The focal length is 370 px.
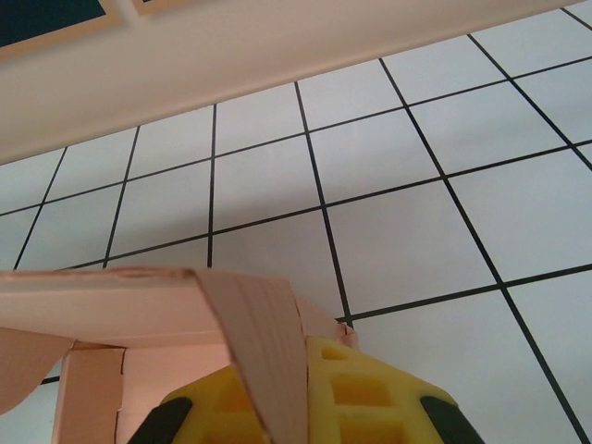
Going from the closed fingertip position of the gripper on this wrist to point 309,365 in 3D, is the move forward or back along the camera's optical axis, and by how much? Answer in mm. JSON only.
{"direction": "back", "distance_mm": 19}

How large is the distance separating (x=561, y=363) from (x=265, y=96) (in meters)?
0.37

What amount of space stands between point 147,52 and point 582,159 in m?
0.44

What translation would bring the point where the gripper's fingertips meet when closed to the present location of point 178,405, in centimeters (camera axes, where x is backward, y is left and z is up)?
(3.1, 2.2, 0.4)

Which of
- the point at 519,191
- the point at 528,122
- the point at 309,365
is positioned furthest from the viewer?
the point at 528,122

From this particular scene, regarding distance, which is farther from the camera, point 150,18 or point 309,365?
point 150,18

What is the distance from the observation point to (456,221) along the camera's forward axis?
267mm

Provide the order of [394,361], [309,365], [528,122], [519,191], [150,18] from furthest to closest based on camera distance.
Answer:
[150,18] → [528,122] → [519,191] → [394,361] → [309,365]

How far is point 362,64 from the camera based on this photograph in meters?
0.42

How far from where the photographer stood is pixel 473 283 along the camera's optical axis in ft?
0.78

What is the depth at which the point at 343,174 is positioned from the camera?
32.1 centimetres

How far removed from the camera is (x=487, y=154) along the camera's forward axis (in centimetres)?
29.7

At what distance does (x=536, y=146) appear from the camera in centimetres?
29.1

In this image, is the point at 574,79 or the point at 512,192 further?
the point at 574,79

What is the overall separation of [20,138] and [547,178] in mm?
597

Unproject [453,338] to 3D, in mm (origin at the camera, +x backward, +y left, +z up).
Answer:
(-220, -96, -68)

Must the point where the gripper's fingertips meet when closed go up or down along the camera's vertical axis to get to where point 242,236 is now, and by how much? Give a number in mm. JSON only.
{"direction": "up", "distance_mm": 26}

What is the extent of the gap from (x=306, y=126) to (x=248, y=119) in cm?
7.2

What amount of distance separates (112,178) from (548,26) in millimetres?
492

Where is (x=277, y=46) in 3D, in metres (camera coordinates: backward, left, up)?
(-0.426, 0.022, 0.210)

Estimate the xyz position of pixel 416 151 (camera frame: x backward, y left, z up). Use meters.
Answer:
(-0.318, -0.106, 0.065)

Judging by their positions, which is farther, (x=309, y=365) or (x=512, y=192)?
(x=512, y=192)

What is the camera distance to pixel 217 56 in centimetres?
42.8

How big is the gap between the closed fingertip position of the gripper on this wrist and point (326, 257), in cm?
18.3

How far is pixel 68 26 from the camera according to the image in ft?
1.27

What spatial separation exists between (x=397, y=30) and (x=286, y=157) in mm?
215

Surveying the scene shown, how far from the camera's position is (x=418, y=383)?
0.222 feet
